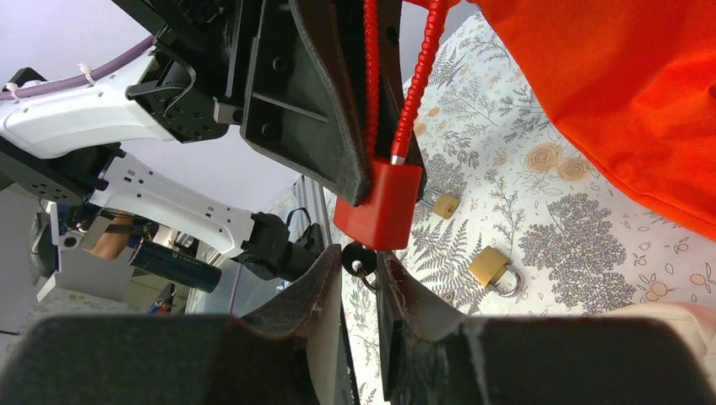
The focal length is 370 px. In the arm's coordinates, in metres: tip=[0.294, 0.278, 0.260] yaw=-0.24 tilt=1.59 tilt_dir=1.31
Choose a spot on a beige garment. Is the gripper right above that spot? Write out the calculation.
Beige garment: at (690, 318)
Going straight down, the gripper lands at: (359, 251)
Gap right in the image ≈ 0.083 m
Gap up in the image ≈ 0.002 m
Image right, in the arm's axes = (cos(yaw), sin(yaw)) = (cos(-0.24), sin(-0.24)) = (0.971, -0.238)
Image up, in the arm's axes = (-sin(yaw), cos(yaw)) = (0.238, 0.971)
Move = gap right · image right + gap up · image up = 0.083 · (0.971, -0.238) + 0.002 · (0.238, 0.971) = (0.081, -0.018) m
Goal = tip + move = (0.294, 0.278) + (0.081, -0.018) = (0.375, 0.260) m
Distance to move = √(0.081² + (-0.018)²) = 0.083 m
Lined up (within 0.02 m)? 0.083 ≥ 0.02, so no
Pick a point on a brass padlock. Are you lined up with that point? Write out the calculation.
Brass padlock: at (488, 267)
Going straight down, the gripper lands at: (359, 251)
Gap right in the image ≈ -0.049 m (measured parallel to the ground, though from here the point appears right of the landing spot)
Gap up in the image ≈ 0.121 m (measured parallel to the ground, though from here the point appears below the landing spot)
Image right, in the arm's axes = (cos(yaw), sin(yaw)) = (cos(-0.24), sin(-0.24)) = (0.971, -0.238)
Image up, in the arm's axes = (-sin(yaw), cos(yaw)) = (0.238, 0.971)
Move = gap right · image right + gap up · image up = -0.049 · (0.971, -0.238) + 0.121 · (0.238, 0.971) = (-0.019, 0.129) m
Goal = tip + move = (0.294, 0.278) + (-0.019, 0.129) = (0.275, 0.407) m
Distance to move = √((-0.019)² + 0.129²) = 0.130 m
Lined up (within 0.02 m)? 0.130 ≥ 0.02, so no
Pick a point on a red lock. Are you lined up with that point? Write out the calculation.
Red lock: at (376, 223)
Going straight down, the gripper lands at: (359, 251)
Gap right in the image ≈ 0.023 m
Gap up in the image ≈ -0.007 m (measured parallel to the ground, though from here the point appears above the landing spot)
Image right, in the arm's axes = (cos(yaw), sin(yaw)) = (cos(-0.24), sin(-0.24)) = (0.971, -0.238)
Image up, in the arm's axes = (-sin(yaw), cos(yaw)) = (0.238, 0.971)
Move = gap right · image right + gap up · image up = 0.023 · (0.971, -0.238) + (-0.007) · (0.238, 0.971) = (0.021, -0.012) m
Goal = tip + move = (0.294, 0.278) + (0.021, -0.012) = (0.315, 0.266) m
Distance to move = √(0.021² + (-0.012)²) = 0.024 m
Lined up (within 0.02 m)? 0.024 ≥ 0.02, so no
